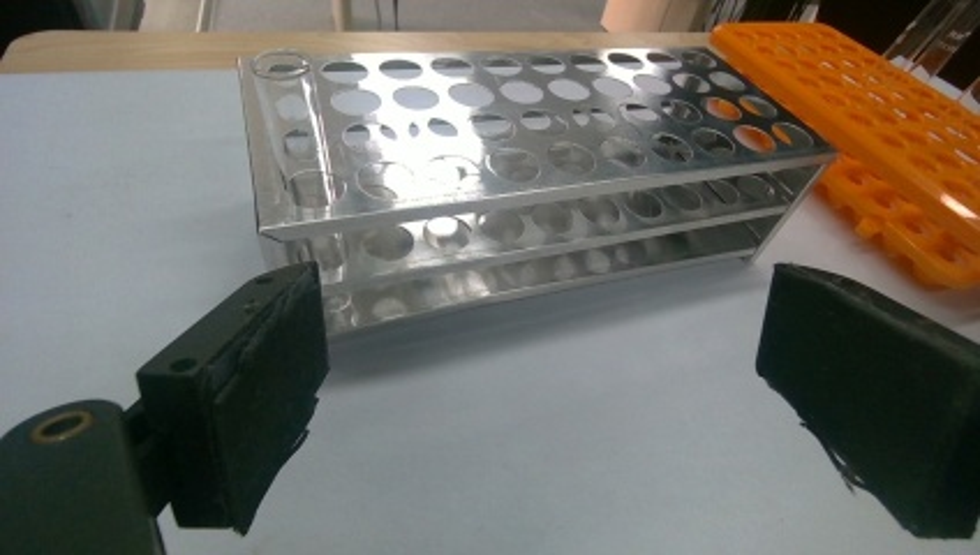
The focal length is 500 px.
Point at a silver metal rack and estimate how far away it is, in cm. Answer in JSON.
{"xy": [461, 169], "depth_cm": 17.6}
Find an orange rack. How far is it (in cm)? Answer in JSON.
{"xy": [902, 179], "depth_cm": 27.6}
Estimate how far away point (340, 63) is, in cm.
21.1
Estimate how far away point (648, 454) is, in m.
0.196
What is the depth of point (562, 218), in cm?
21.0
